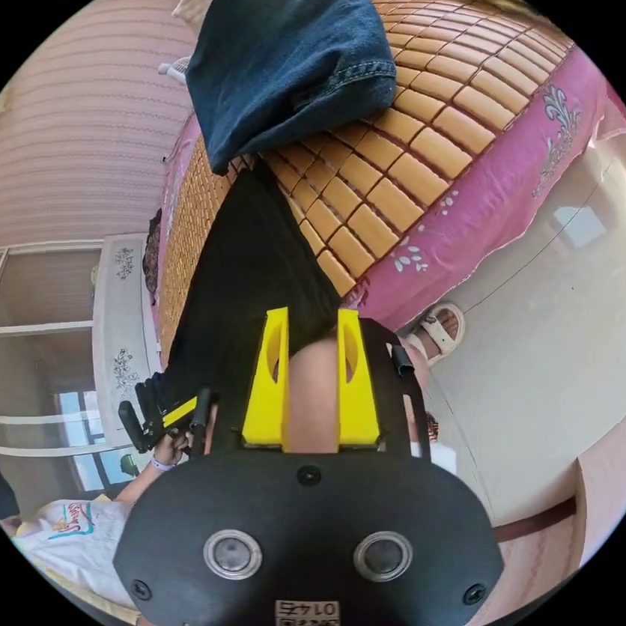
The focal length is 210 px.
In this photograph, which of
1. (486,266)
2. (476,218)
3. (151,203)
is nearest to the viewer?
(476,218)

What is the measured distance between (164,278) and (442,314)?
1.218 metres

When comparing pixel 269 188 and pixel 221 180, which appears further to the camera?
pixel 221 180

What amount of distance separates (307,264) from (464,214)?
13.2 cm

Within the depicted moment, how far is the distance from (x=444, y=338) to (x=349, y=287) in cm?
48.4

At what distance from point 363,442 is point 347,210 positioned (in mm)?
151

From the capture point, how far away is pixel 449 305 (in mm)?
509

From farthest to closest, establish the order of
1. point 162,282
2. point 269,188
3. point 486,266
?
point 162,282 → point 486,266 → point 269,188

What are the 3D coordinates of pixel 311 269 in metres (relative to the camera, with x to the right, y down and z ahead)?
(-0.002, -0.038, 0.179)

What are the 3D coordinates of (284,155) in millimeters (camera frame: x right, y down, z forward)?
(-32, -179, 198)

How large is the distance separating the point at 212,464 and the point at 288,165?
0.252 m

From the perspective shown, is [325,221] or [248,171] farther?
[248,171]

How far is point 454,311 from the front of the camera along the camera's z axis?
0.499 m

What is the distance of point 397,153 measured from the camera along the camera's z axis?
4.45 inches

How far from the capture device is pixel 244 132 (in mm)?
155

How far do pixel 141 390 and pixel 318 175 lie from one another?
119.6cm

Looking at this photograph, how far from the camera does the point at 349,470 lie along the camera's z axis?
0.045m

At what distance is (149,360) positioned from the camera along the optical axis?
125.6 centimetres

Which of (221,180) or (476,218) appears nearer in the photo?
(476,218)

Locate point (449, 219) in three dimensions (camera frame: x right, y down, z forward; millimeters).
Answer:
(94, -64, 118)

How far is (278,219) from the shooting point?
20.5cm

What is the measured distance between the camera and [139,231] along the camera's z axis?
168.0 centimetres

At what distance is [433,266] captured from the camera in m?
0.148
